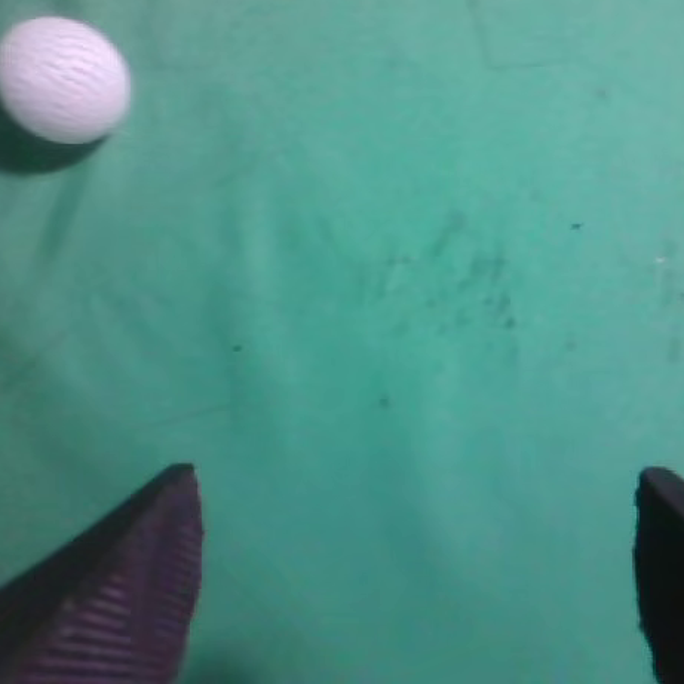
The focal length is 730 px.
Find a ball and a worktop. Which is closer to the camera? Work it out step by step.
Ball: pixel (61, 79), depth ≈ 23.0 cm
Worktop: pixel (536, 270), depth ≈ 26.1 cm
Comparison: 23.0 < 26.1
Answer: ball
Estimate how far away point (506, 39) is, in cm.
28.3
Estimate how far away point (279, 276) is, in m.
0.257
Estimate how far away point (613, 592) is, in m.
0.236
